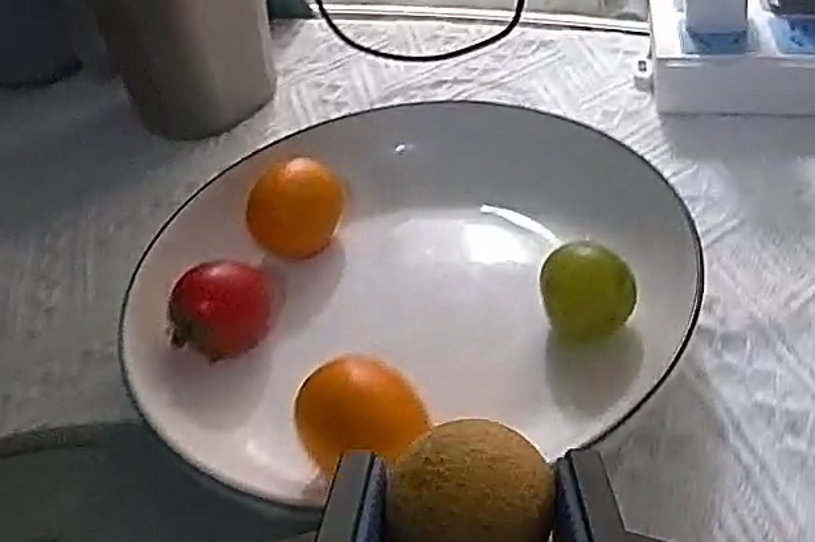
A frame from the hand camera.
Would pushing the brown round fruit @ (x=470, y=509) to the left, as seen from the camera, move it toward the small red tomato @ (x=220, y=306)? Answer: yes
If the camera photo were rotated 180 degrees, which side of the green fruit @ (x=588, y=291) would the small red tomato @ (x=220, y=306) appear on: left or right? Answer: right
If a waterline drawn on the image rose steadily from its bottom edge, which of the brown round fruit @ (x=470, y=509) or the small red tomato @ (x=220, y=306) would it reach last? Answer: the small red tomato
